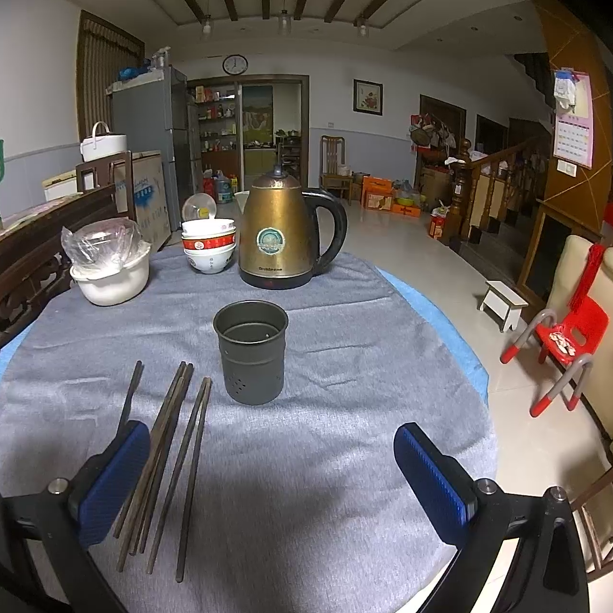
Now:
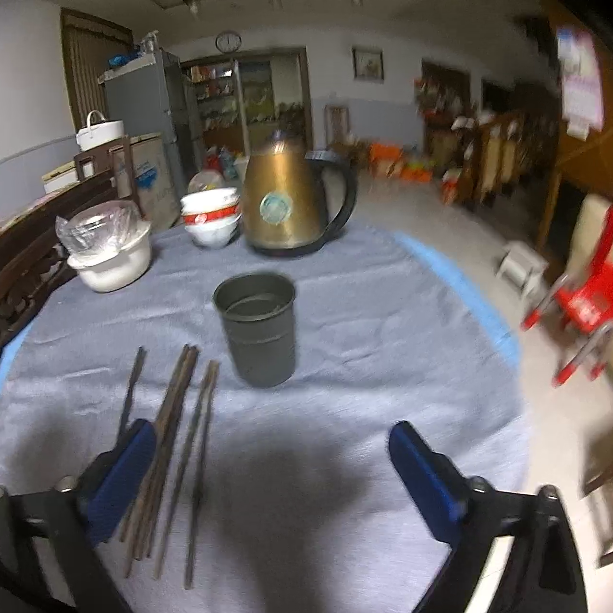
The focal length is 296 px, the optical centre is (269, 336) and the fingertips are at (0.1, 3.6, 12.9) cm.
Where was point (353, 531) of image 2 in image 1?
[330, 532]
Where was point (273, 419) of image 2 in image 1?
[260, 433]
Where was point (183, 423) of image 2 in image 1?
[178, 432]
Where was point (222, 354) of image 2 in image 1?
[214, 372]
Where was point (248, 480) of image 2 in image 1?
[235, 485]
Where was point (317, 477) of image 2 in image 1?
[298, 485]
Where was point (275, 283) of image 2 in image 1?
[269, 312]
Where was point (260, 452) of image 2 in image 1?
[247, 461]
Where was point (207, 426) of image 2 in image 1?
[200, 436]
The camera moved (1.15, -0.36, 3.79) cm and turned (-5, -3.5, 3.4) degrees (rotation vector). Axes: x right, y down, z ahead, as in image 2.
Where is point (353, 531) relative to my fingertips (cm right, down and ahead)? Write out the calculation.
Same point in image 1: (330, 532)
Lens distortion: large, but it mostly cancels out here
Without the rotation = (330, 532) rotated by (5, 3.5, -3.4) degrees = (356, 495)
Shift in y = 495 - 531 = -36 px
Pixels from centre = 495 - 336 = 159 px
Depth = (focal length × move down - pixels from centre × move ahead) / shift = (296 × (-0.36) - 159 × 3.79) / (-36) = (-106.56 - 602.61) / (-36) = -709.17 / (-36) = 19.7 cm
Right of the camera ≈ 6.9 cm
Down from the camera ≈ 15.9 cm
From the fingertips = (right, down, depth) - fingertips = (6.9, 15.9, 19.7) - (0.1, 3.6, 12.9) = (6.8, 12.3, 6.8) cm
Between the fingers? no
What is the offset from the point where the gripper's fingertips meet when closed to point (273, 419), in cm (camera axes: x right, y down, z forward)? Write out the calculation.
Same point in image 1: (260, 433)
Lens distortion: too large to triangulate
Depth ≈ 29.6 cm
Right of the camera = (x - centre x) × depth / focal length = (273 - 269) × 29.6 / 296 = 0.4 cm
Down from the camera = (y - centre y) × depth / focal length = (419 - 336) × 29.6 / 296 = 8.3 cm
From the fingertips = (right, down, depth) - fingertips = (0.4, 8.3, 29.6) - (0.1, 3.6, 12.9) = (0.3, 4.7, 16.7) cm
Between the fingers? no
